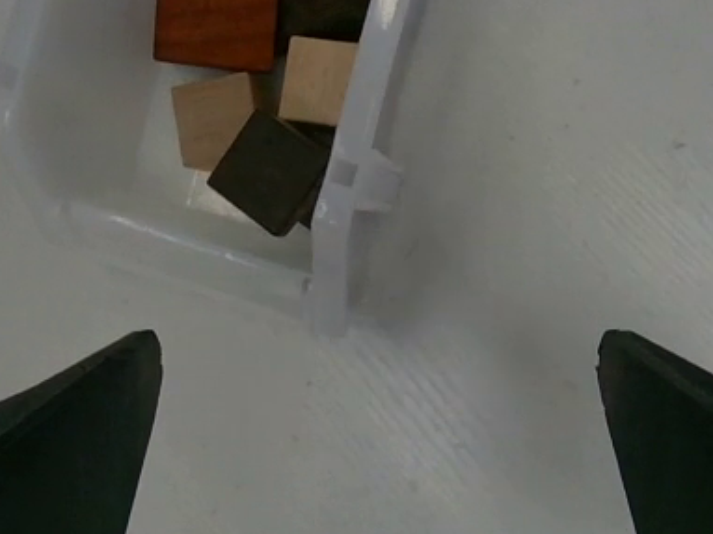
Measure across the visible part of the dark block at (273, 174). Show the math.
Actual size ≈ 3.0 cm
Edges: (246, 213), (302, 134)
Size in the image = sqrt((302 - 246)^2 + (213 - 134)^2) = 97 px
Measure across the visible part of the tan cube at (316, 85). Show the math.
Actual size ≈ 2.9 cm
Edges: (310, 122), (324, 39)
Size in the image = sqrt((324 - 310)^2 + (122 - 39)^2) = 84 px
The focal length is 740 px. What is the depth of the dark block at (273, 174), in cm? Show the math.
Distance = focal length * actual size / size in the image = 740 * 3.0 / 97 = 22.9 cm
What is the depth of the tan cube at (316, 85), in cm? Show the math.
Distance = focal length * actual size / size in the image = 740 * 2.9 / 84 = 25.5 cm
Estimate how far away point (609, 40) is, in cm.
26.3
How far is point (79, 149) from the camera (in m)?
0.270
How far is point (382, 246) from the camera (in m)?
0.280
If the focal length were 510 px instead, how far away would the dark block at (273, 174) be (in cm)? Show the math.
Distance = focal length * actual size / size in the image = 510 * 3.0 / 97 = 15.8 cm
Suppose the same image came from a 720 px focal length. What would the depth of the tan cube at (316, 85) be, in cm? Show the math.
Distance = focal length * actual size / size in the image = 720 * 2.9 / 84 = 24.9 cm
